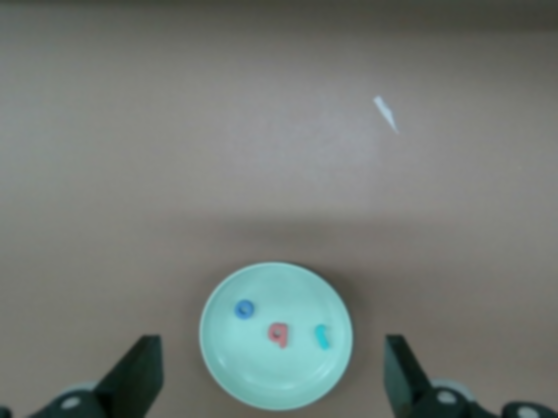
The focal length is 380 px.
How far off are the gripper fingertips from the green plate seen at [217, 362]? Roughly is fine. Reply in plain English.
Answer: From the end effector fingertips to the green plate seen at [217, 362] it is 0.38 metres.
